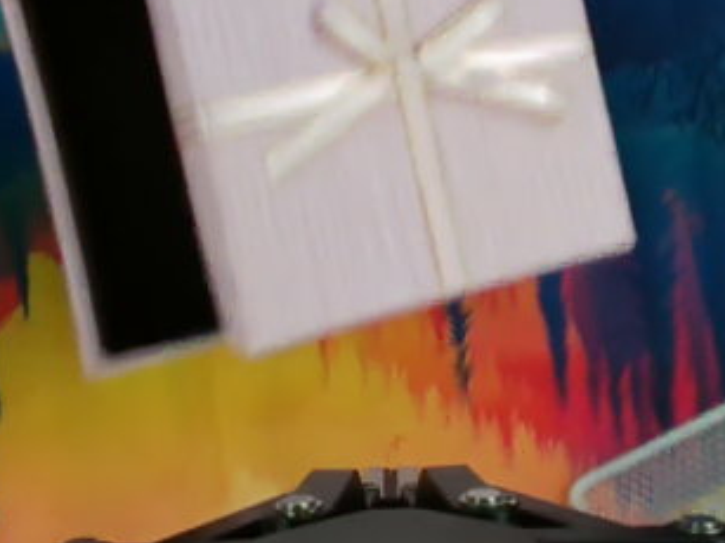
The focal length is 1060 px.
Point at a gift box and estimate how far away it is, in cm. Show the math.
Position in the image: (386, 100)
Edges: (179, 125), (587, 34)
Span in pixels = sqrt((587 - 179)^2 + (125 - 34)^2) = 418 px
Actual span ≈ 15.1 cm
Distance from the camera = focal length * actual span / span in pixels = 1060 * 15.1 / 418 = 38.3 cm
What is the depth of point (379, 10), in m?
0.36
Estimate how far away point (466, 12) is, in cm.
37.4
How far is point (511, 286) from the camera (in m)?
0.45
